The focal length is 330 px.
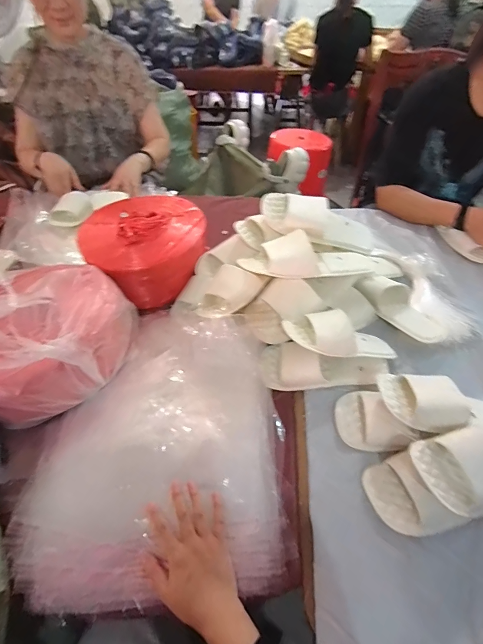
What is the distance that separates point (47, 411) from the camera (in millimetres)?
522

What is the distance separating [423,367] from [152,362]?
50.4 cm

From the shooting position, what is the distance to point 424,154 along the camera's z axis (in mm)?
946

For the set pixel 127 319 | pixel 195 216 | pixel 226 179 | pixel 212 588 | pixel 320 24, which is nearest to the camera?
pixel 212 588

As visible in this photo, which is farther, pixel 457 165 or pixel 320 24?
pixel 320 24

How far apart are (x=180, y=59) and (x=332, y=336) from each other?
7.842ft

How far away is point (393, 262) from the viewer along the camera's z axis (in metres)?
0.782

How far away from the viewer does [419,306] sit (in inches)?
27.65

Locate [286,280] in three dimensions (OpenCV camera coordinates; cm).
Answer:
(8.6, -8.0, 64.5)

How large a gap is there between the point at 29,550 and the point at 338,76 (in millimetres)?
2354

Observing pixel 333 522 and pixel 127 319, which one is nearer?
pixel 333 522

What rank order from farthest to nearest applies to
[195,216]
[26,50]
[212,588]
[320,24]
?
[320,24], [26,50], [195,216], [212,588]

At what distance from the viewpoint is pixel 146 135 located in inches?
42.84

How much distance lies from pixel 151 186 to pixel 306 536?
99.5 cm

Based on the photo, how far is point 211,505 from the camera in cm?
47.1

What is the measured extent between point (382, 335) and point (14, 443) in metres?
0.677

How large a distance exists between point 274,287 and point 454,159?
0.811 metres

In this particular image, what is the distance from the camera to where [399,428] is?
19.75 inches

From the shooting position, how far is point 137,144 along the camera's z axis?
108.2 cm

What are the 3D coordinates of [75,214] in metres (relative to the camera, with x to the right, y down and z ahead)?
(-0.448, -0.290, 0.886)

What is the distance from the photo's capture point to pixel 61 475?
482 millimetres

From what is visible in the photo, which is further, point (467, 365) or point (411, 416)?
point (467, 365)

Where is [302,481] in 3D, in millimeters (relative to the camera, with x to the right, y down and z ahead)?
(94, 244, 515)
